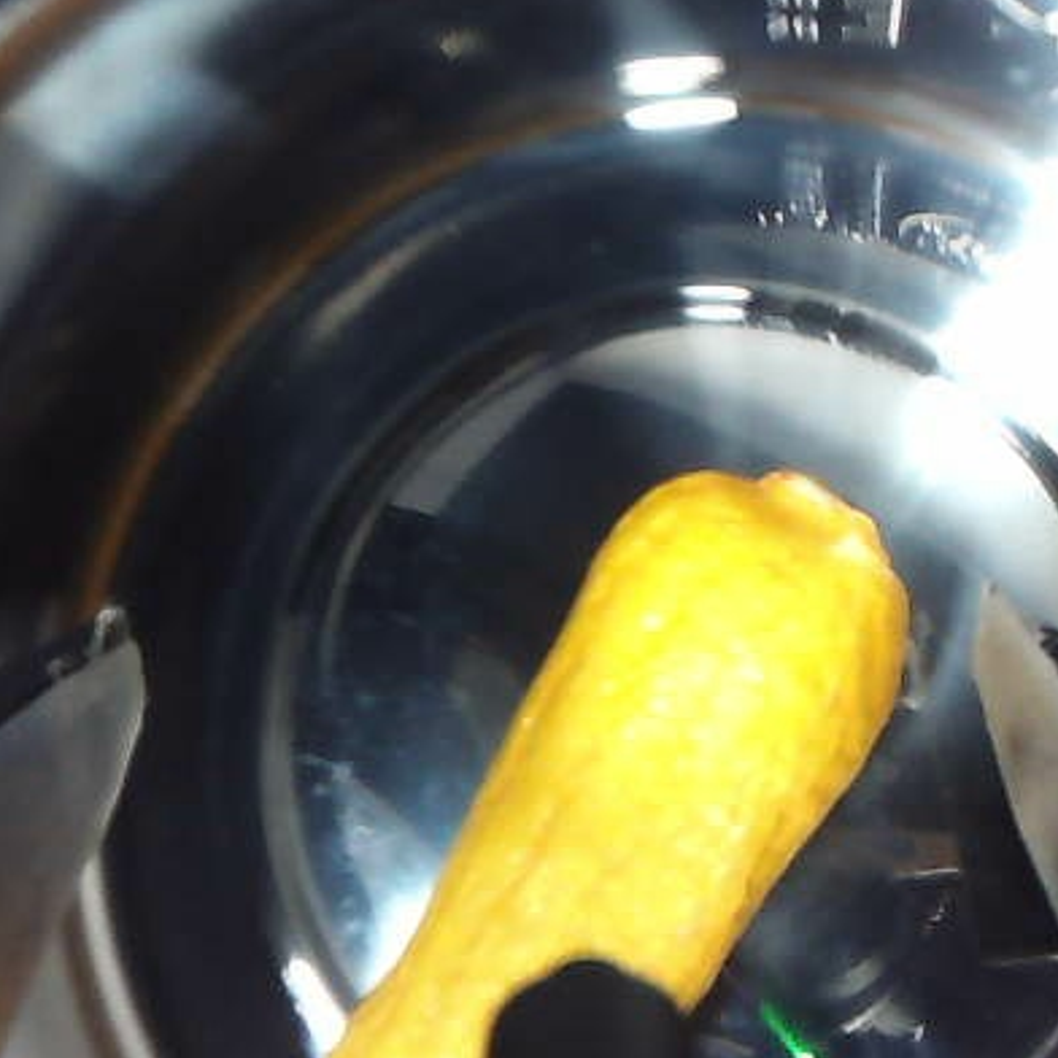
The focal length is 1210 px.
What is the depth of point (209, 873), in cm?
19.1
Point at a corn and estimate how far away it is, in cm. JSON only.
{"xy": [673, 757], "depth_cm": 14.0}
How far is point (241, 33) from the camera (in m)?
0.145
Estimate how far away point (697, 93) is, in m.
0.176
